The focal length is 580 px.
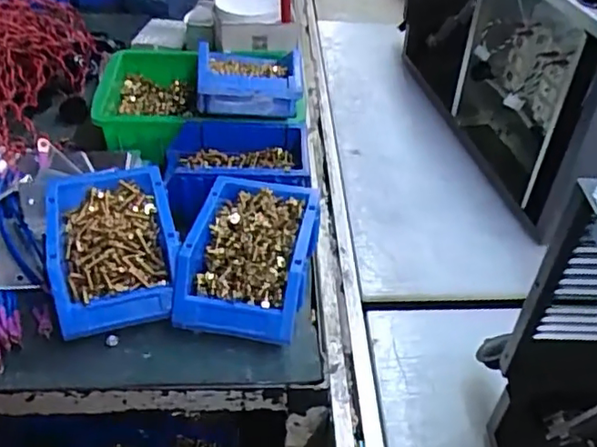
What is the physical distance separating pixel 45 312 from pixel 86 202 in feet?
0.344

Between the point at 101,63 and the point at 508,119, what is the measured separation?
573 mm

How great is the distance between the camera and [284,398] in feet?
1.612

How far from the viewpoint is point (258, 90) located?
0.617 m

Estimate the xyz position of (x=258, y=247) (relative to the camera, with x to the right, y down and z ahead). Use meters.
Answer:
(-0.035, 0.022, 0.516)

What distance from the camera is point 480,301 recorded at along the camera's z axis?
1.928ft

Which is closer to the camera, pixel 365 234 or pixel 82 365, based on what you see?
pixel 82 365

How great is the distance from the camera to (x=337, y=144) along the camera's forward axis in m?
0.766

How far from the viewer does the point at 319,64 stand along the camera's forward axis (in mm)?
934

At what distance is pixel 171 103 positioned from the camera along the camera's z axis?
749mm

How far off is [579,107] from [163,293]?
0.446 m

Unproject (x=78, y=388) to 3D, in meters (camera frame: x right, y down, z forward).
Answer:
(-0.178, 0.134, 0.475)

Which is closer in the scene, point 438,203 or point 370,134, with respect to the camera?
point 438,203

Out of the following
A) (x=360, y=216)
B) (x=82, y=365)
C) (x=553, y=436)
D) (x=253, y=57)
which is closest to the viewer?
(x=553, y=436)

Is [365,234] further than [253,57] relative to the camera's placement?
No

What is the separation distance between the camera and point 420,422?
487mm

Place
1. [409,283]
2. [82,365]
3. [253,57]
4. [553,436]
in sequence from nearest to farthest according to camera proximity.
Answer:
[553,436]
[82,365]
[409,283]
[253,57]

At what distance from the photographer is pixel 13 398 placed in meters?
0.474

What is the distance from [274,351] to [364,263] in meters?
0.166

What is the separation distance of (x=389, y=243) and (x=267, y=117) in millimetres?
198

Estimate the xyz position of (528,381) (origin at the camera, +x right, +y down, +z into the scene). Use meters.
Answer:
(0.177, 0.122, 0.437)

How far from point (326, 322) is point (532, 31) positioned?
1.407 ft

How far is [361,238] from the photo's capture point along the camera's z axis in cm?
65.5
